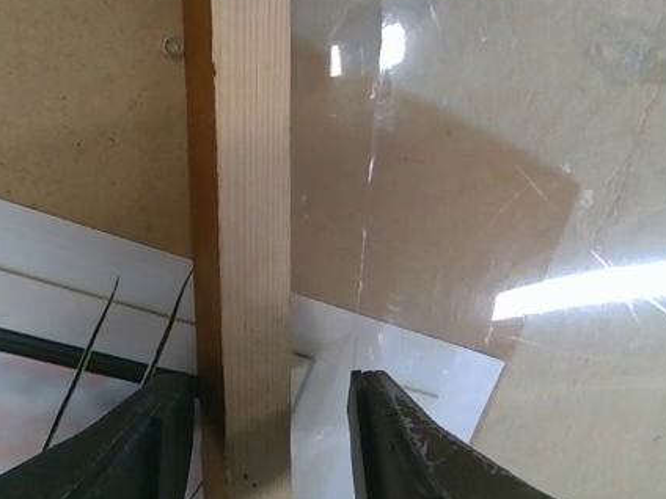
Question: I want to know how far pixel x=401, y=131 is from the camera. A rough figure will do.
Answer: 0.16 meters.

Question: Along the viewing direction, how far away is pixel x=608, y=215? A rough figure will do.
Answer: 0.20 meters.

Question: I'm checking: pixel x=322, y=462 further than 0.3 meters from the camera? Yes or no?
Answer: No.

Question: Depth reading at pixel x=542, y=353? A rough figure will do.
Answer: 0.20 meters.

